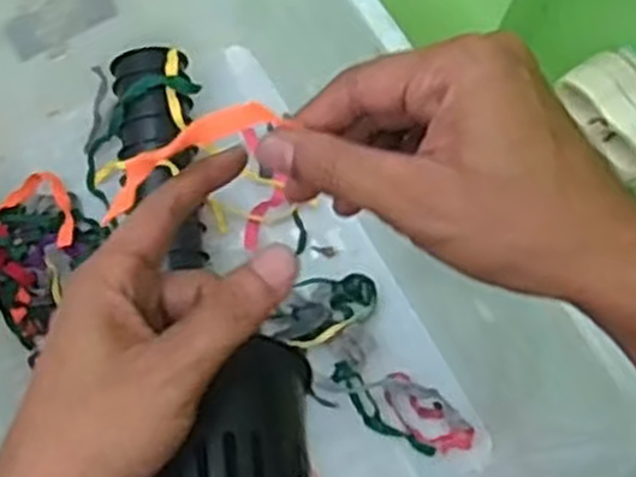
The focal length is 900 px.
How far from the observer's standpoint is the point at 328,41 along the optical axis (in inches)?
28.27

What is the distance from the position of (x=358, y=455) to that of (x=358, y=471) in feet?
0.044

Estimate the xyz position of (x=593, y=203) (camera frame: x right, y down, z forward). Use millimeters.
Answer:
(88, -13, 316)

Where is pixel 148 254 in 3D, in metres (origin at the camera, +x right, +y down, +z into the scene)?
(-0.069, 0.006, 0.355)

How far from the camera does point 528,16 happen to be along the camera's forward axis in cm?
77.7

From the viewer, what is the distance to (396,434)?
840 mm

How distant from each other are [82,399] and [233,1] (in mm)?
580

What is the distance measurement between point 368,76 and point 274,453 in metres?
0.143

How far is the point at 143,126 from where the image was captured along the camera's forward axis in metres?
0.846

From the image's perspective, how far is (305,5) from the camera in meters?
0.720

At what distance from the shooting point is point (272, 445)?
343 mm

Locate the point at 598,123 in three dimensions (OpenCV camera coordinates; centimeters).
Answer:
(20.4, -8.9, 71.2)

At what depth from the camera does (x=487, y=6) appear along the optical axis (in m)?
0.696

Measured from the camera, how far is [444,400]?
0.839 meters

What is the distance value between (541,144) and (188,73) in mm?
621

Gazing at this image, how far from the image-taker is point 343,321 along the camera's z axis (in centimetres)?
85.2
